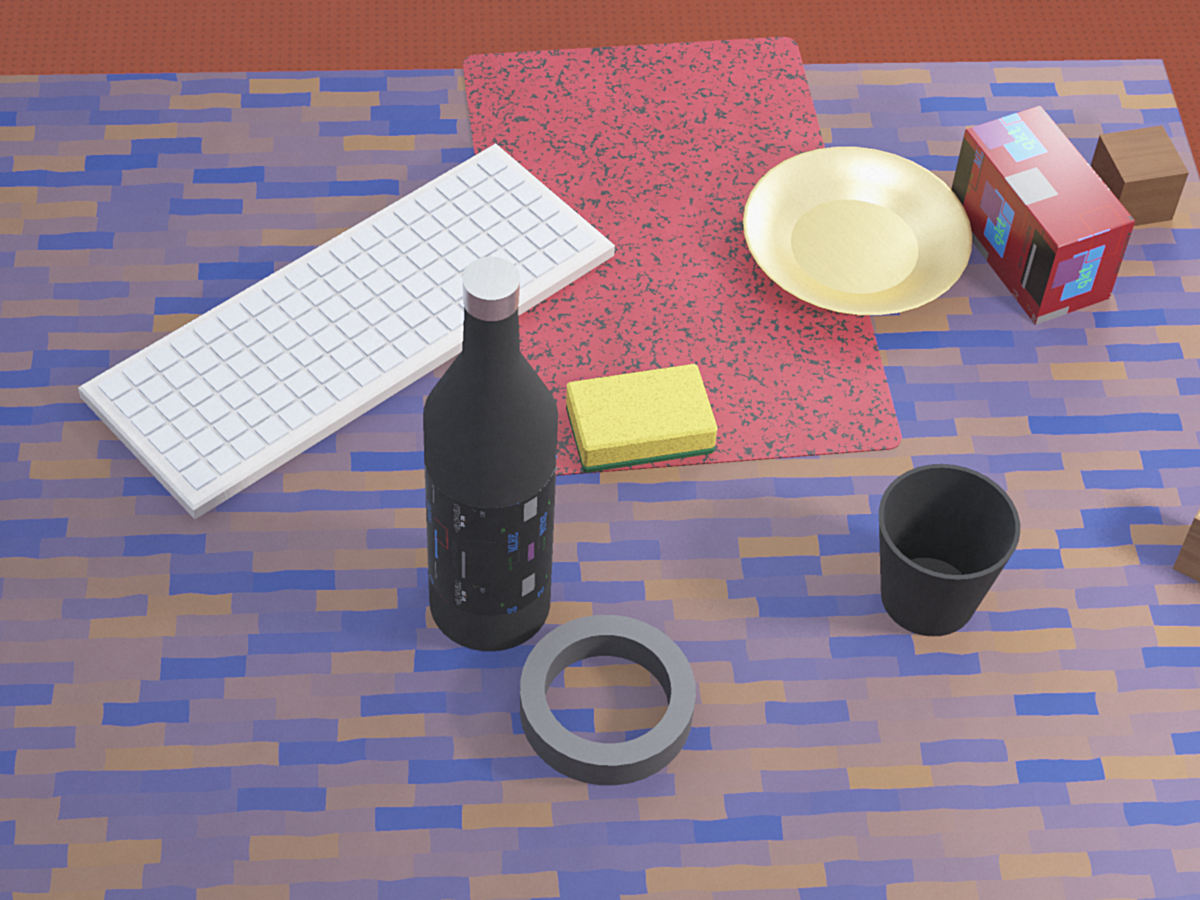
Depth to the box at x=1040, y=214, please. Tell me briefly. 1.52 metres from the camera.
Depth to point x=1177, y=11, please. Tell me briefly. 2.92 metres from the camera.
Depth to the plate at x=857, y=230, please. Tell me briefly. 1.61 metres from the camera.
Depth to the cup at x=944, y=540, please. Tell me briefly. 1.42 metres from the camera.
Depth to point x=442, y=260, please. Tell me briefly. 1.55 metres from the camera.
Depth to the sponge at x=640, y=418, please. Tell me briefly. 1.46 metres from the camera.
What distance is there between the plate at x=857, y=230 and the sponge at x=640, y=418? Tell me briefly. They're about 0.25 metres apart.
